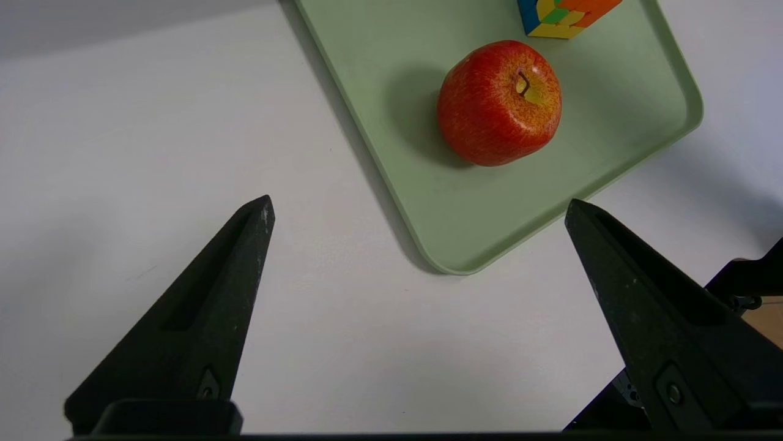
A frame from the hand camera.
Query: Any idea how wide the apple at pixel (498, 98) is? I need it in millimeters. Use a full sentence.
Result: The true width of the apple at pixel (498, 98) is 81 millimeters.
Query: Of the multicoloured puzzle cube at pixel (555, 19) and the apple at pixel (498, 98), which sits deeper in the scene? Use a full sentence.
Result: Comparing how far the multicoloured puzzle cube at pixel (555, 19) and the apple at pixel (498, 98) are from the camera, the farther is the multicoloured puzzle cube.
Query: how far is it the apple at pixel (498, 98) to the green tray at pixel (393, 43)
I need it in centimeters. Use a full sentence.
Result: The segment joining the apple at pixel (498, 98) and the green tray at pixel (393, 43) has a length of 10.5 centimeters.
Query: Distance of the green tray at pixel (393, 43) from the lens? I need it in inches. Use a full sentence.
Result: The range from the camera to the green tray at pixel (393, 43) is 11.5 inches.
